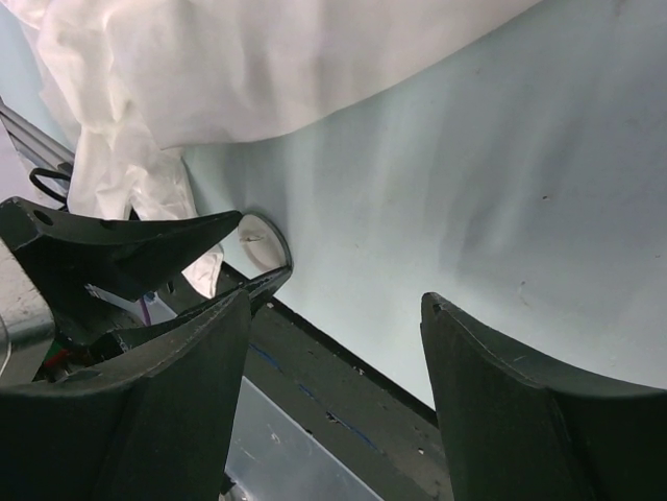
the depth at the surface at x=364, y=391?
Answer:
About 24.2 centimeters.
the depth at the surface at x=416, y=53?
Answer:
About 12.4 centimeters.
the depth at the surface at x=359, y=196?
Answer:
About 17.3 centimeters.
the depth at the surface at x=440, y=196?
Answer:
About 14.5 centimeters.
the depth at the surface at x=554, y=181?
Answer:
About 11.6 centimeters.
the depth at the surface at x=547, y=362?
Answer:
About 8.3 centimeters.
